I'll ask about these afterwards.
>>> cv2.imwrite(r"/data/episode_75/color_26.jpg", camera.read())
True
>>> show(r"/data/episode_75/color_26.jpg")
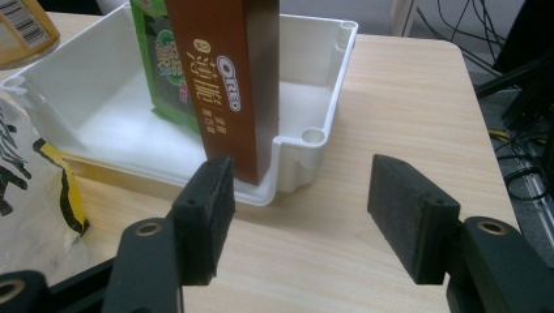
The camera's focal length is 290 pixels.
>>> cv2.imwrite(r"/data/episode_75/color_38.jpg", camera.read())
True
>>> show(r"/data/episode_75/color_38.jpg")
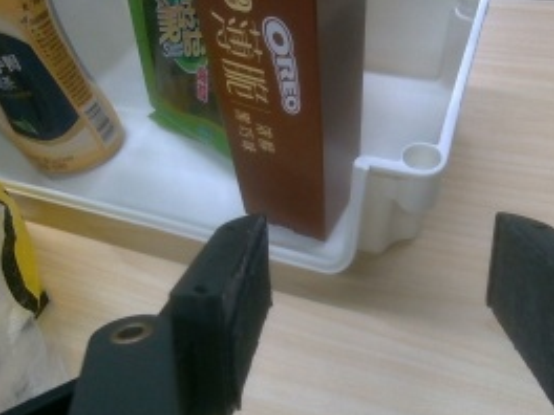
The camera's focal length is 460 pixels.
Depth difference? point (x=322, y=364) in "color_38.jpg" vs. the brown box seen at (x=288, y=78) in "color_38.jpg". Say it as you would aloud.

three centimetres

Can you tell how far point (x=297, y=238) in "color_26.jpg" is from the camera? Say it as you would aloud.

twenty-three centimetres

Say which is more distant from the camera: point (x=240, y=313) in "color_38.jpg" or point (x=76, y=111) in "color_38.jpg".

point (x=76, y=111) in "color_38.jpg"

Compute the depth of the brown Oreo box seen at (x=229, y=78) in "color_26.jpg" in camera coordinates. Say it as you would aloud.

eighteen centimetres

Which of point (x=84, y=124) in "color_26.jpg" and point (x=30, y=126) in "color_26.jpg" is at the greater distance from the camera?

point (x=84, y=124) in "color_26.jpg"

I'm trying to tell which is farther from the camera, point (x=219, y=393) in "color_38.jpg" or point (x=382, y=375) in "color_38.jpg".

point (x=382, y=375) in "color_38.jpg"

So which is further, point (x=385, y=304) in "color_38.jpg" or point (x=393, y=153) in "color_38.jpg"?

point (x=393, y=153) in "color_38.jpg"

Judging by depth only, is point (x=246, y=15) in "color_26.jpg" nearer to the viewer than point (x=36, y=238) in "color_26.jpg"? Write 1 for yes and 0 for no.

1

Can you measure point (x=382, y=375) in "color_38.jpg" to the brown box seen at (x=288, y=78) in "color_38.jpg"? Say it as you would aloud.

fourteen centimetres

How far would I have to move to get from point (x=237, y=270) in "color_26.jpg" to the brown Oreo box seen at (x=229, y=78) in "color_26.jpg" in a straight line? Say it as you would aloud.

fourteen centimetres

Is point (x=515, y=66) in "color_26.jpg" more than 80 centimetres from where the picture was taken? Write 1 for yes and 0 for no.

1

